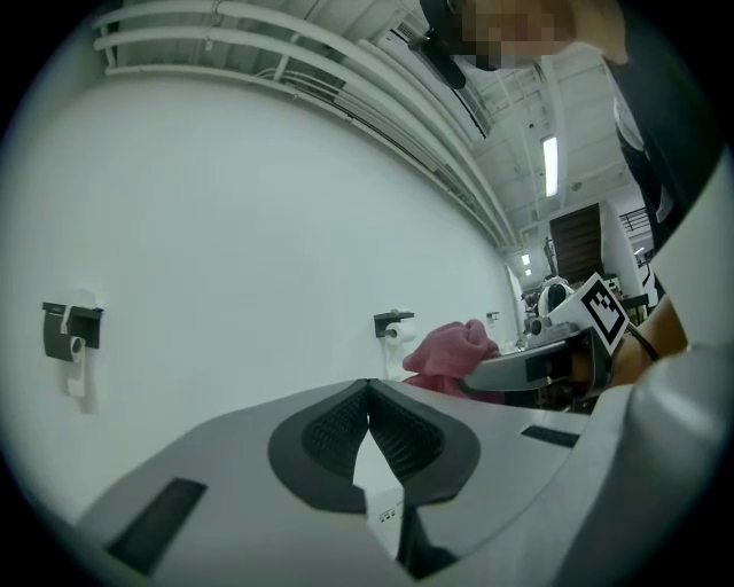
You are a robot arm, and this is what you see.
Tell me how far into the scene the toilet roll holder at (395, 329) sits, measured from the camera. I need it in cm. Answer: 66.6
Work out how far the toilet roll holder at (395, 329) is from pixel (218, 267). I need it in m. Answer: 0.644
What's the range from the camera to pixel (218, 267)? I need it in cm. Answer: 42.5
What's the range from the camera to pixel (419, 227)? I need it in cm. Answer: 119.5
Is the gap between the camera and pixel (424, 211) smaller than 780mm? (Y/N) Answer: N
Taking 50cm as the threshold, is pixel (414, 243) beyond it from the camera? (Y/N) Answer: Y
